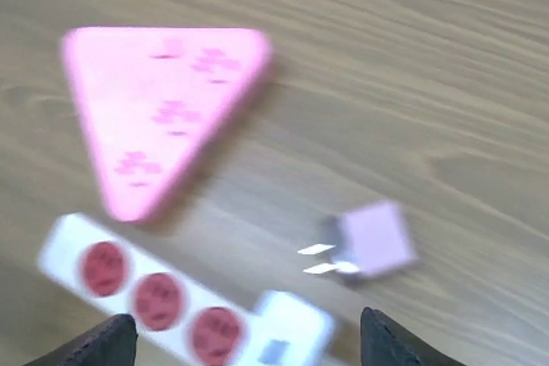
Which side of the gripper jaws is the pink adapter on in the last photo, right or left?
right
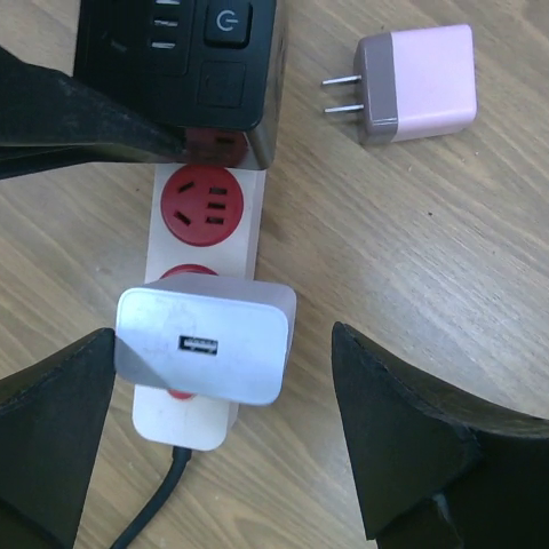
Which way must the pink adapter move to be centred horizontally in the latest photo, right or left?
left
